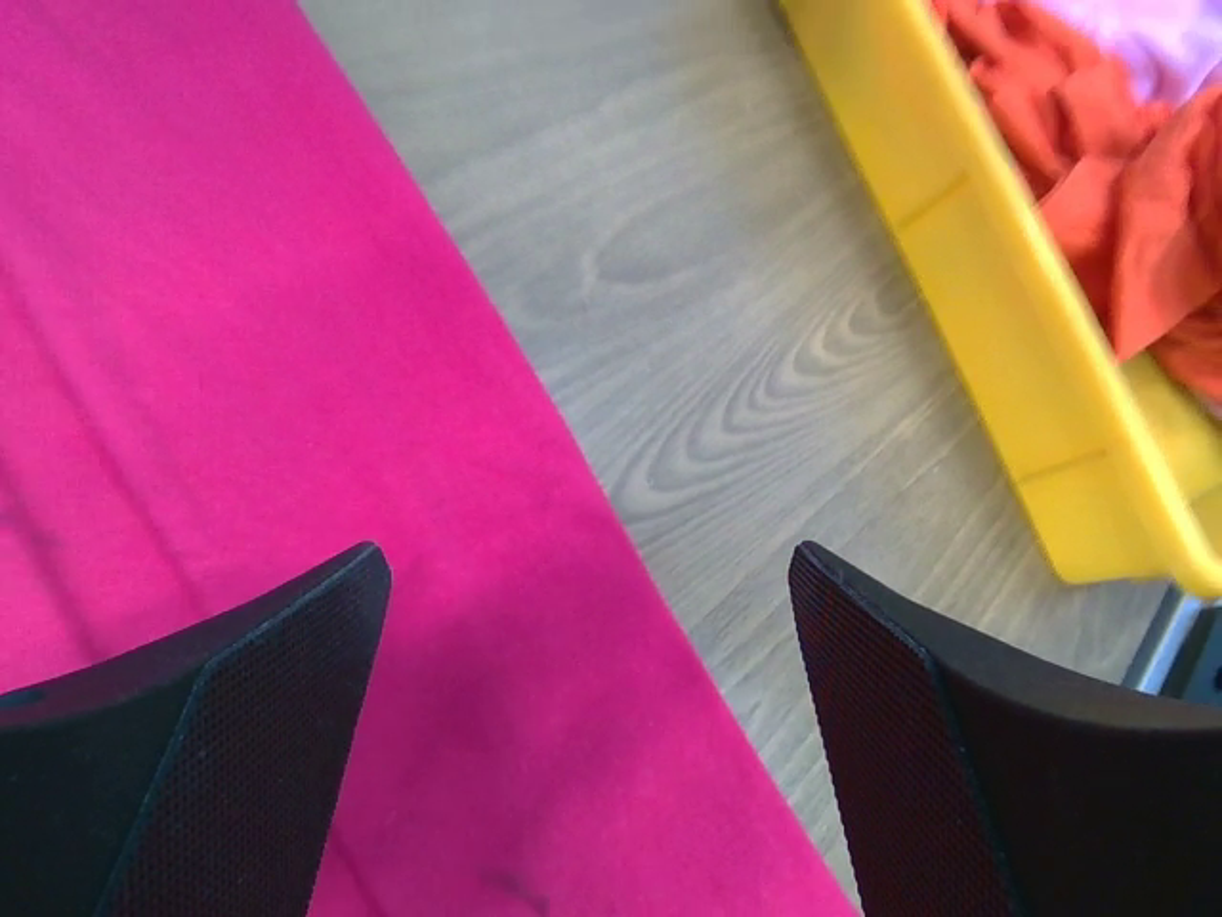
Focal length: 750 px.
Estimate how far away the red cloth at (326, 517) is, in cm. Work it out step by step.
Physical size ≈ 13.5 cm
Endpoints: (71, 668), (541, 390)
Apparent size = √((541 - 71)² + (668 - 390)²) = 546 px
Depth = focal length × physical size / apparent size = 750 × 13.5 / 546 = 18.5 cm
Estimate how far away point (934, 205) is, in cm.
31.6
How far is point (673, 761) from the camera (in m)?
0.211
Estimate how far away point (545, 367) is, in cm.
23.7
